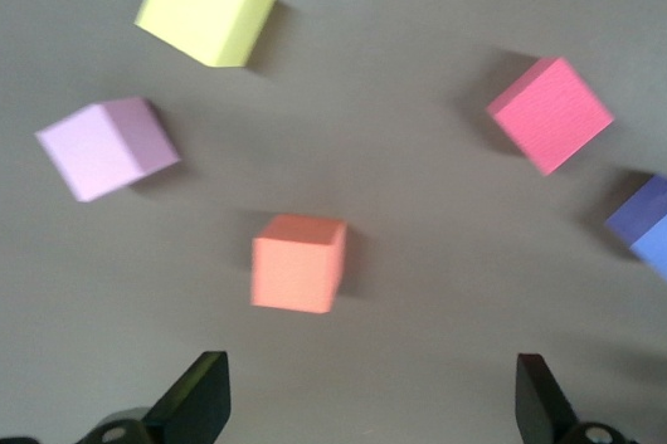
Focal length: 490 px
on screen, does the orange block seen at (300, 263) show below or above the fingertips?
above
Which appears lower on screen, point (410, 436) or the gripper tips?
point (410, 436)
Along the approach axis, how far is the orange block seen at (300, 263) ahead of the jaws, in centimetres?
22 cm
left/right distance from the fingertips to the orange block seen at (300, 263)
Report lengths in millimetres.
left 72 mm
